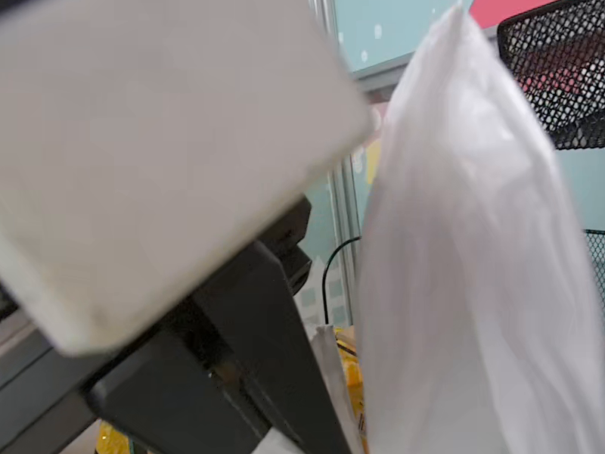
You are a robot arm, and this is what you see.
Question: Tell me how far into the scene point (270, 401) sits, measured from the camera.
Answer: 0.10 m.

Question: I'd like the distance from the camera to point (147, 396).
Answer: 0.10 m.

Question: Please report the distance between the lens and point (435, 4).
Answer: 0.67 m.

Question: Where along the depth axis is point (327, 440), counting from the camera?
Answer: 0.10 m.

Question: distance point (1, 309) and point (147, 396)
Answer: 0.03 m.

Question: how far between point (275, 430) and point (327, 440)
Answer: 0.01 m.

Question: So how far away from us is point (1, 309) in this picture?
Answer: 0.10 m.

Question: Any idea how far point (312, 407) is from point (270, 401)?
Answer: 0.01 m.

